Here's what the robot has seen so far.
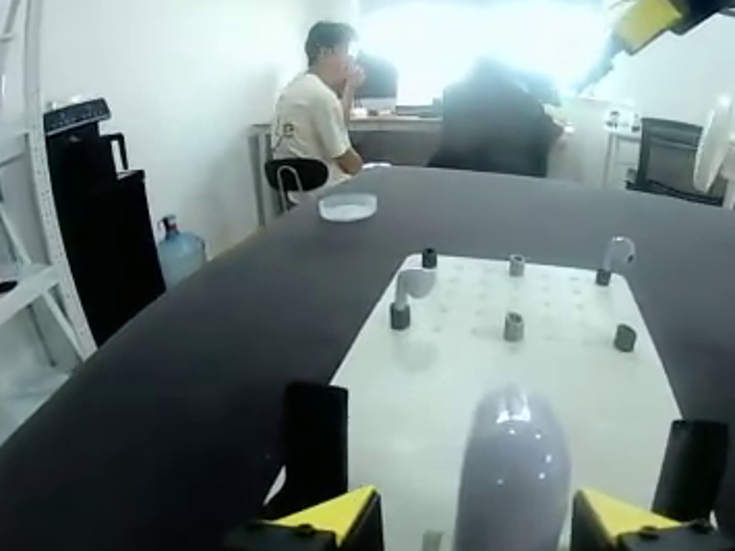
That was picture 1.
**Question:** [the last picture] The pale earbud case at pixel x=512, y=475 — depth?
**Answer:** 7.3 cm

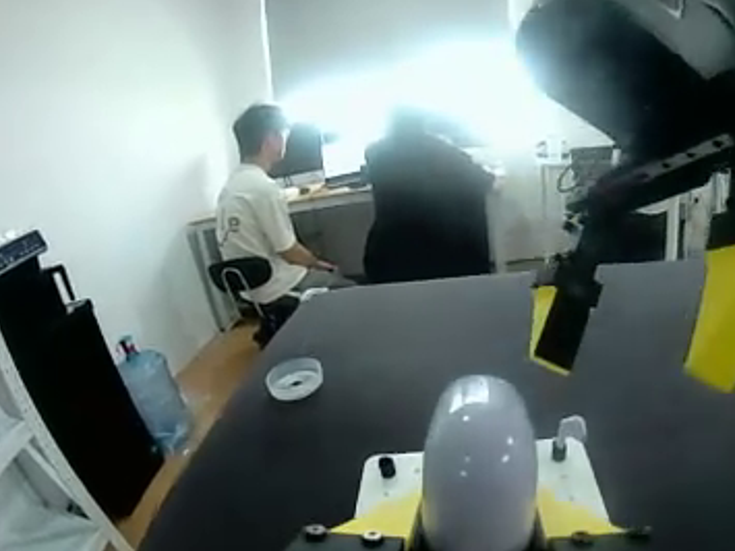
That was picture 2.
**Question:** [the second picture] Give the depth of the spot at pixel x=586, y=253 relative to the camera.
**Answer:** 18.4 cm

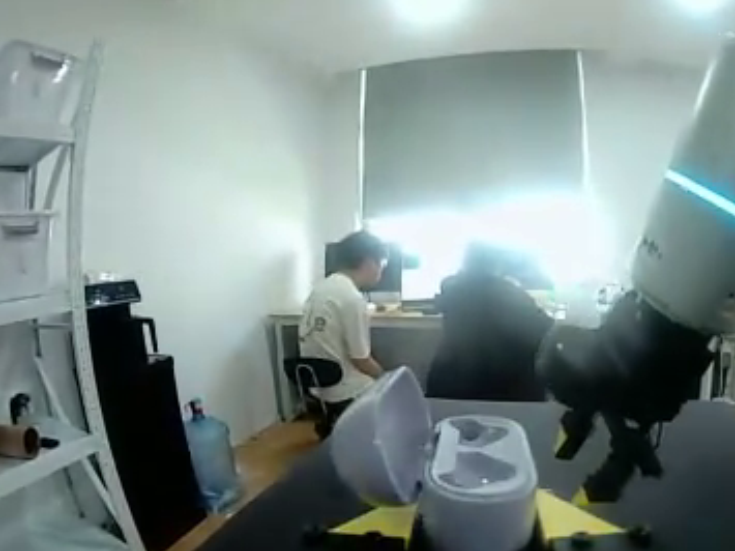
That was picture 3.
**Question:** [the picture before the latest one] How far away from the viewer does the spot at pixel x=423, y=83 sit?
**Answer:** 248.0 cm

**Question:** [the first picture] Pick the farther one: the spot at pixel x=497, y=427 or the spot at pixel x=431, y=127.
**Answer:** The spot at pixel x=431, y=127

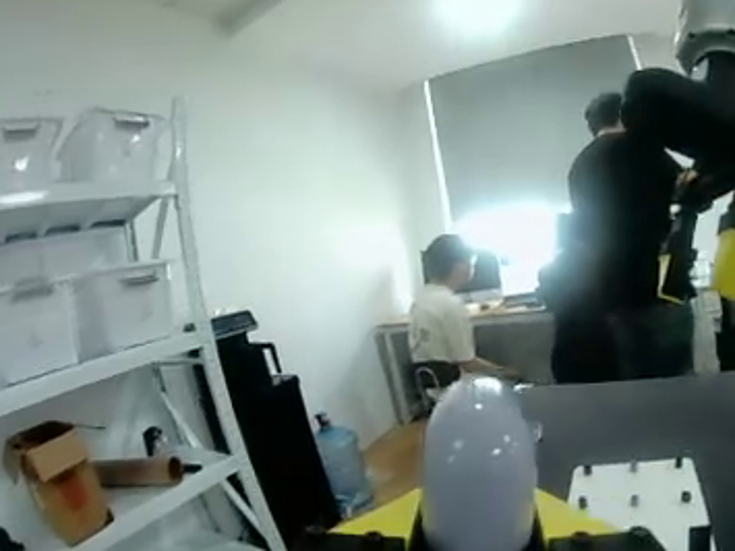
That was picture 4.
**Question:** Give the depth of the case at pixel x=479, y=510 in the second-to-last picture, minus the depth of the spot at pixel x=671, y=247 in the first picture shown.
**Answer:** -27.0 cm

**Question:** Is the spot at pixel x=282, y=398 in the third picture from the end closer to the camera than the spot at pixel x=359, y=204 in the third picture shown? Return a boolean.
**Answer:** True

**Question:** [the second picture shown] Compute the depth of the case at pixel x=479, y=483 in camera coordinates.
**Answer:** 7.1 cm

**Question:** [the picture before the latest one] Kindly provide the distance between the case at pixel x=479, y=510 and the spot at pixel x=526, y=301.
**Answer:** 186.8 cm

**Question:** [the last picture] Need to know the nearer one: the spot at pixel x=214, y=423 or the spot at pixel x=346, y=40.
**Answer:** The spot at pixel x=214, y=423

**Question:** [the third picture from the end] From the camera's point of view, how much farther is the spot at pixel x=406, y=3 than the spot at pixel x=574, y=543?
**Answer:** 225.6 cm

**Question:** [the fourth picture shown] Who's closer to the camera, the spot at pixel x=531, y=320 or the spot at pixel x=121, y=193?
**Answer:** The spot at pixel x=121, y=193

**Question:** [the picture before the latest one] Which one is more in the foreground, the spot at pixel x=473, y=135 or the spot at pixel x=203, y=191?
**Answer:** The spot at pixel x=203, y=191

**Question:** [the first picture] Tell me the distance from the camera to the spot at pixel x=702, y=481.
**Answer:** 8.6 cm

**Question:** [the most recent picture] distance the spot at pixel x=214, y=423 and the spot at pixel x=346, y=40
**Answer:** 224.3 cm

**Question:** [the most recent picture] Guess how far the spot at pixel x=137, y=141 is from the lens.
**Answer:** 121.1 cm

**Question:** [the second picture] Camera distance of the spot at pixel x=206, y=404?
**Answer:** 183.2 cm

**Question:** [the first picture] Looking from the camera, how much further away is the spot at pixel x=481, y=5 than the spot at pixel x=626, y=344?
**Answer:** 206.8 cm

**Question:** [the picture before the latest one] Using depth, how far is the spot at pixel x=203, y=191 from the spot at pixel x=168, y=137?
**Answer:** 37.0 cm

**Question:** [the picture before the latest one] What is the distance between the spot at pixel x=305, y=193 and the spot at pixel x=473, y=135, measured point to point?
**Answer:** 121.6 cm

